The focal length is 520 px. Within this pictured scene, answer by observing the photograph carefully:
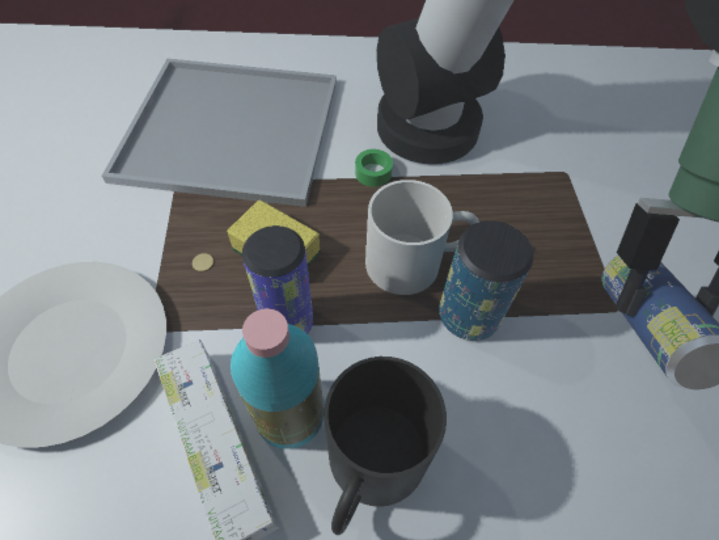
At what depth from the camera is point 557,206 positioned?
642 mm

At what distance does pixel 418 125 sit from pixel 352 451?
40.4 centimetres

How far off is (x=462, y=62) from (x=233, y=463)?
46.3 centimetres

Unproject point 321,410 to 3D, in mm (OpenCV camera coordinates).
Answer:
(-34, 125, 465)

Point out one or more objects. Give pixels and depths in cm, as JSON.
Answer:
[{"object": "mug", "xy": [409, 223], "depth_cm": 59.1}, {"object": "can", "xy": [279, 274], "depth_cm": 42.5}]

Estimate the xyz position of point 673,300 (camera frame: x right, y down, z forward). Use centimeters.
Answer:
(24.9, 2.4, 41.5)

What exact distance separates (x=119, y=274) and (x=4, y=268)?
13.8cm

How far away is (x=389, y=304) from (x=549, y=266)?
0.190 metres

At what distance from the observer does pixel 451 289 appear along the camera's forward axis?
0.495 m

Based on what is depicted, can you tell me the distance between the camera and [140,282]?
0.555 m

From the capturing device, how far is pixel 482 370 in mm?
523

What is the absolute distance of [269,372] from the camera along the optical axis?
0.361 m

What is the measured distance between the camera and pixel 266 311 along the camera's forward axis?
1.160 ft

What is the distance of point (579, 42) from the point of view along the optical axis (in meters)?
2.059

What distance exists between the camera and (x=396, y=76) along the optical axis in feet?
2.015

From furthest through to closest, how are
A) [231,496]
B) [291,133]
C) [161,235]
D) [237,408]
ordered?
[291,133] > [161,235] > [237,408] > [231,496]

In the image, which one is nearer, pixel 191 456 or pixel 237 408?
pixel 191 456
